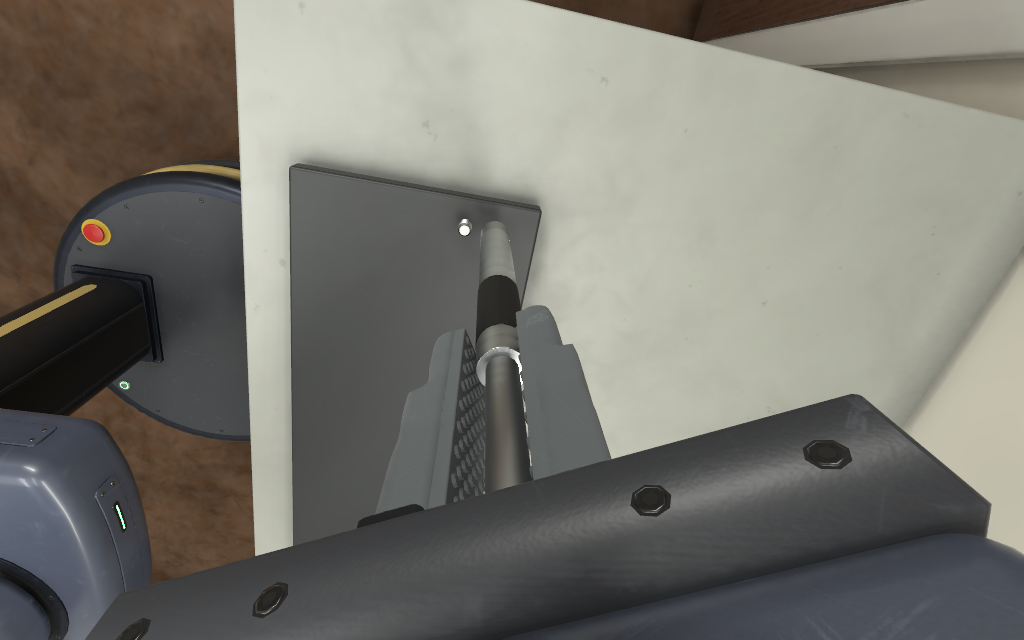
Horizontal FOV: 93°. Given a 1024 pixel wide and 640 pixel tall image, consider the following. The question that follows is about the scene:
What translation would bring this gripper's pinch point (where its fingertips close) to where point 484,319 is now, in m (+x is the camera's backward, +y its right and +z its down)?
(-0.006, -0.005, -0.008)

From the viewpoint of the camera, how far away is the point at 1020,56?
360mm

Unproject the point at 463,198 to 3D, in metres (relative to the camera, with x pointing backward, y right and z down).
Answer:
(-0.292, -0.029, -0.073)

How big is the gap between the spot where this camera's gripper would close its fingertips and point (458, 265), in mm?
163

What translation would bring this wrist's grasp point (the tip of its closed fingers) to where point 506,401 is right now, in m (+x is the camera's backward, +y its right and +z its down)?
(0.035, 0.002, 0.012)

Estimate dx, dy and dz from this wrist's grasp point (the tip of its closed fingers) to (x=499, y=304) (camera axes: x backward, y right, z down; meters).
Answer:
(-0.012, -0.001, -0.013)

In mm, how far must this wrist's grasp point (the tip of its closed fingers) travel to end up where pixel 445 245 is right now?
162

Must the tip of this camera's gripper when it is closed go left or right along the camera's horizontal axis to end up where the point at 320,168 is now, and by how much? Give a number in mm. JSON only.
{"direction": "left", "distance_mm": 109}

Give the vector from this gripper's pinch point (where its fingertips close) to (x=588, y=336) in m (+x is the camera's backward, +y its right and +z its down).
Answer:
(-0.198, 0.059, 0.004)

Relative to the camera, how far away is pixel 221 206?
855 mm

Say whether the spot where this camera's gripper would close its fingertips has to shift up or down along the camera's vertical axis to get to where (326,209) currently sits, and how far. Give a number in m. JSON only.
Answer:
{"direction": "up", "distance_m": 0.074}

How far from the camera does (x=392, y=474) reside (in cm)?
9.9

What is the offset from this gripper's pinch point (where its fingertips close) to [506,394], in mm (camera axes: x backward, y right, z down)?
(32, 2, 11)

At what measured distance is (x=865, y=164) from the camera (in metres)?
0.308

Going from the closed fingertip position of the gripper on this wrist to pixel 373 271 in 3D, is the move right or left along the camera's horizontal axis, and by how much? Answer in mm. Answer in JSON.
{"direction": "left", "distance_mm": 84}

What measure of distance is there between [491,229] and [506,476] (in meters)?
0.182

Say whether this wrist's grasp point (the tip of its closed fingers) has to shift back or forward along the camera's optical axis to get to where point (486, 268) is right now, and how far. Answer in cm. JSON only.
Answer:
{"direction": "forward", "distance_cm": 5.1}

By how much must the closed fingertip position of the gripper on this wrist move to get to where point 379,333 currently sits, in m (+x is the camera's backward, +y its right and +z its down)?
(-0.173, -0.085, 0.001)
